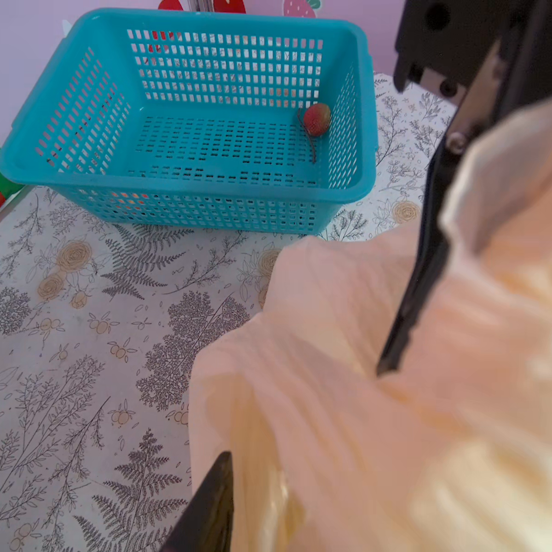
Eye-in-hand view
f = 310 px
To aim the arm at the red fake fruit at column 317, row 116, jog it 0.042 m right and 0.098 m up.
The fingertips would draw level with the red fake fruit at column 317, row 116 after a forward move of 0.408 m.
